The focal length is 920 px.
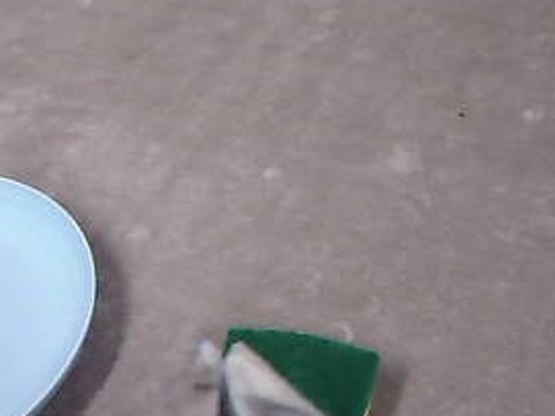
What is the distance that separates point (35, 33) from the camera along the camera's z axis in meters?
0.652

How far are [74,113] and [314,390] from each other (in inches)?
11.02

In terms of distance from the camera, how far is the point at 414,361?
0.434 m

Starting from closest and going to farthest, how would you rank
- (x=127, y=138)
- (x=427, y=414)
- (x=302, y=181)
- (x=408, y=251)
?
1. (x=427, y=414)
2. (x=408, y=251)
3. (x=302, y=181)
4. (x=127, y=138)

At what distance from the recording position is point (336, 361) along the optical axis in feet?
1.294

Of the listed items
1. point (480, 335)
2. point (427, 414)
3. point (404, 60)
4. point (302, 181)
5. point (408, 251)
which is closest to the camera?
point (427, 414)

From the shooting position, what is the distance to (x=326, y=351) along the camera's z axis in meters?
0.396

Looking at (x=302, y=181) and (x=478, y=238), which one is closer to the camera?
(x=478, y=238)

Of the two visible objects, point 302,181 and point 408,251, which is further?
point 302,181

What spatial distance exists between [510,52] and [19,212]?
32.9cm

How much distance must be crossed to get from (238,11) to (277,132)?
5.61 inches

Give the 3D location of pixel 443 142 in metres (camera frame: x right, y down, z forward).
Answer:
(0.097, -0.039, 0.547)

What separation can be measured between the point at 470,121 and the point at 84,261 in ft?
0.811

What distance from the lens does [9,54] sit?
0.636 meters

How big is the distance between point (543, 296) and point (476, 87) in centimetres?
17.2

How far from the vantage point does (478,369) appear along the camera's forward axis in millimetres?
430

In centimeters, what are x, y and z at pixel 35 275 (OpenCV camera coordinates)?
(-12.4, 3.5, 46.8)

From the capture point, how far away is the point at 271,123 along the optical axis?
567mm

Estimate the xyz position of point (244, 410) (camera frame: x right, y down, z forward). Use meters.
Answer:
(-0.004, 0.024, 0.110)

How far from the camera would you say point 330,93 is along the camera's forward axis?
0.585 m

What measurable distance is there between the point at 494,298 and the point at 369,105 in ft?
0.541

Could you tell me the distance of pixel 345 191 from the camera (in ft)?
1.704
